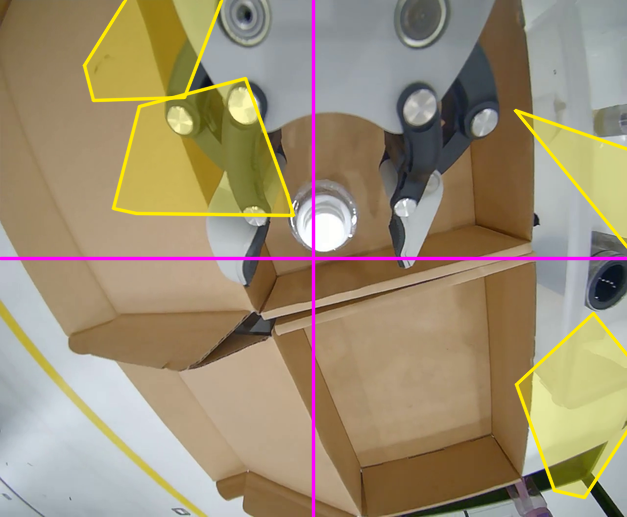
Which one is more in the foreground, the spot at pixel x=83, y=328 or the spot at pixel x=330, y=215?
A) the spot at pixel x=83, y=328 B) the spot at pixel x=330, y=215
B
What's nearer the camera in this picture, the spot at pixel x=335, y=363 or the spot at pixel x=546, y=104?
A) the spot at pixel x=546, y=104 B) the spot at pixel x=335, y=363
A
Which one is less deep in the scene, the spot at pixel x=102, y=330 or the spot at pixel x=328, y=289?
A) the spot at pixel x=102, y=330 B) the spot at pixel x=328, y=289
B
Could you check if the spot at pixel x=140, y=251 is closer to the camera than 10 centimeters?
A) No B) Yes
A
